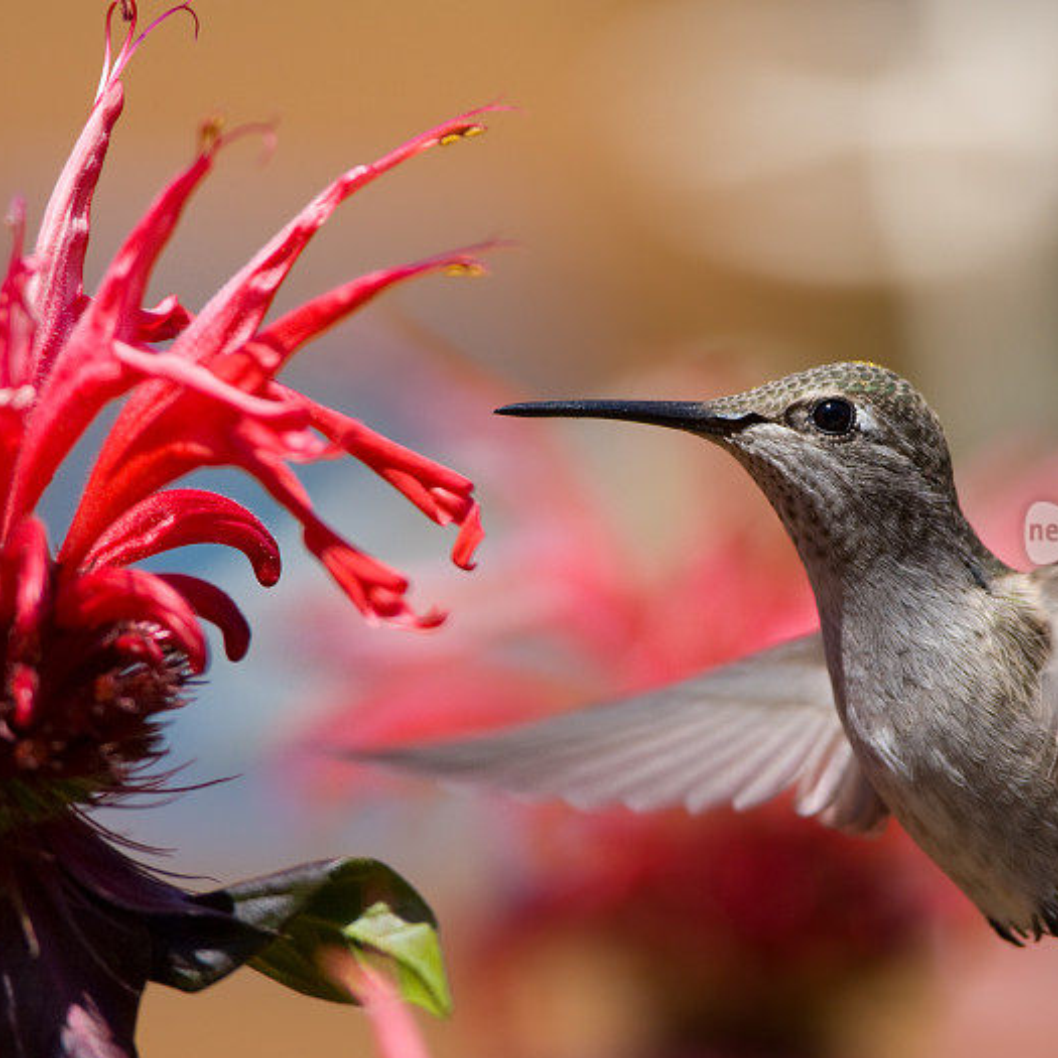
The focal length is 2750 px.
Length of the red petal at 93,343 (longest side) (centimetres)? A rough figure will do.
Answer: 3cm end to end.
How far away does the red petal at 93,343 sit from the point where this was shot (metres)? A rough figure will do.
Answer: Around 0.21m.
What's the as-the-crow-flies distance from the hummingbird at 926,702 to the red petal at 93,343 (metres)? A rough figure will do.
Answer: Around 0.08m.
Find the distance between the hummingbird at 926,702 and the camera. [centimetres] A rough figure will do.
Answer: Looks like 24cm.
